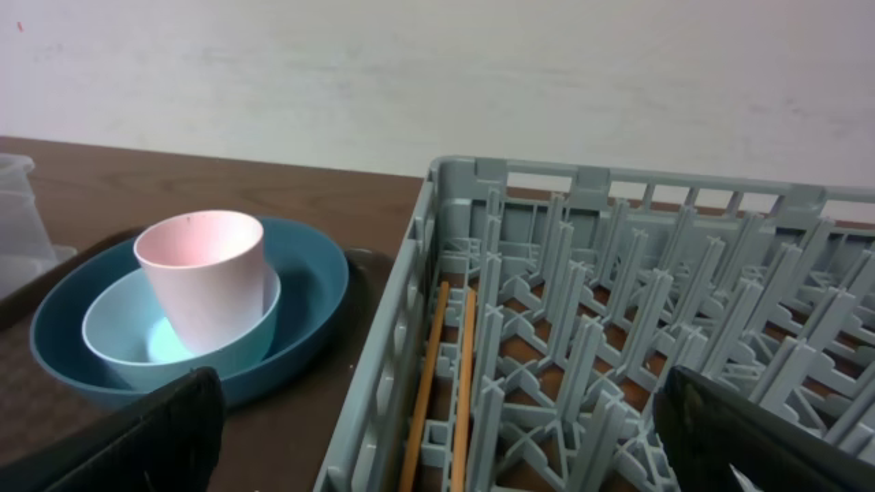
- the bowl at (129, 335) distance along gripper axis: 17.7 centimetres.
- the pink cup distance along gripper axis: 21.0 centimetres.
- end effector lateral offset to the bowl at (129, 335): 21.2 centimetres to the left.
- end effector lateral offset to the pink cup: 16.8 centimetres to the left.
